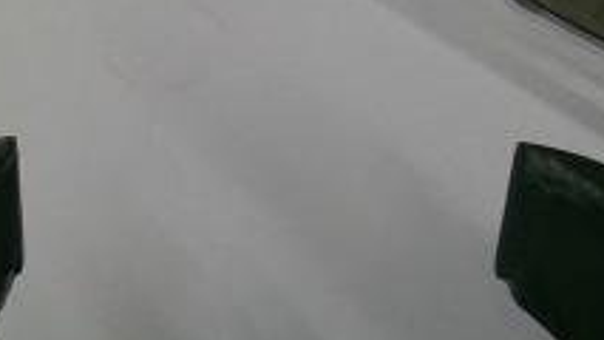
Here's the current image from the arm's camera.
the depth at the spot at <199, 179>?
16.3 cm
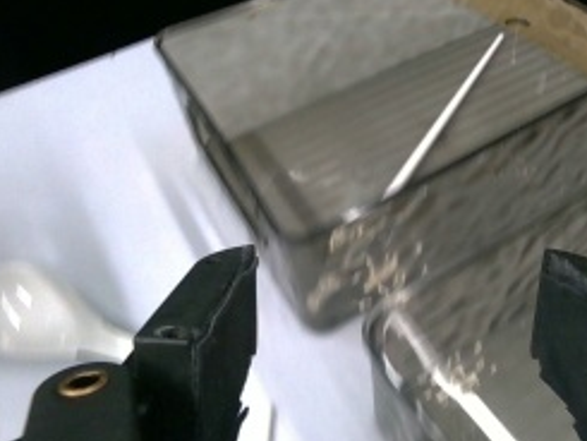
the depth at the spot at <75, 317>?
25.3 cm
